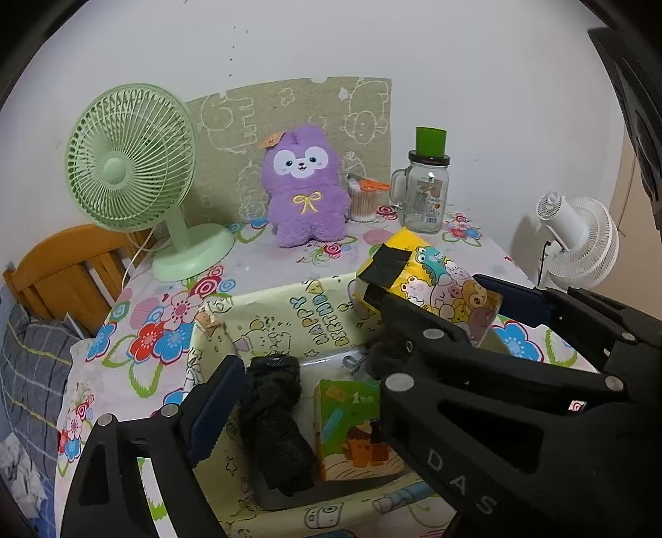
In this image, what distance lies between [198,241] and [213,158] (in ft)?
0.568

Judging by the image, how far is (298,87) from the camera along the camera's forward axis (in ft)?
1.178

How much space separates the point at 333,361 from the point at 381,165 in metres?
0.425

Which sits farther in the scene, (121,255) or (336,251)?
(121,255)

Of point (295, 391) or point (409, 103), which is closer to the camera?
point (295, 391)

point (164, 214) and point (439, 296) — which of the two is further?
point (164, 214)

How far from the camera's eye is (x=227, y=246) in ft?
1.391

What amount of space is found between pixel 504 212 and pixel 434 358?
2.383 feet

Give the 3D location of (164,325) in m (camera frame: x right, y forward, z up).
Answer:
(-0.232, 0.293, -0.049)

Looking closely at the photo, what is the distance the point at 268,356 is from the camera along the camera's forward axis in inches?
7.55

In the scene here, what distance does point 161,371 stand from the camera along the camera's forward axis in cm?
23.5

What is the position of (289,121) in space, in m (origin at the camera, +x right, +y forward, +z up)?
(-0.083, 0.401, 0.319)

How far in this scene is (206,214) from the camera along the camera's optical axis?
492mm

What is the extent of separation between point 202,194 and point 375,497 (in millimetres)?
561

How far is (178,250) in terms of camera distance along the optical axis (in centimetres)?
39.3

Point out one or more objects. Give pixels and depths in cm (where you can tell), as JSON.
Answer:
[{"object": "green tissue pack", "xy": [352, 422], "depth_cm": 14.7}, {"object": "green desk fan", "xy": [128, 162]}, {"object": "wooden chair", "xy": [62, 269]}, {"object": "green lid", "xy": [431, 142], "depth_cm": 33.4}, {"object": "purple plush", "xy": [304, 186], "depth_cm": 37.6}, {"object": "white fan", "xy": [579, 244]}]

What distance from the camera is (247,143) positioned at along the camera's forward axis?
414 mm

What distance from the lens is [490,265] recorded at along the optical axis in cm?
35.3
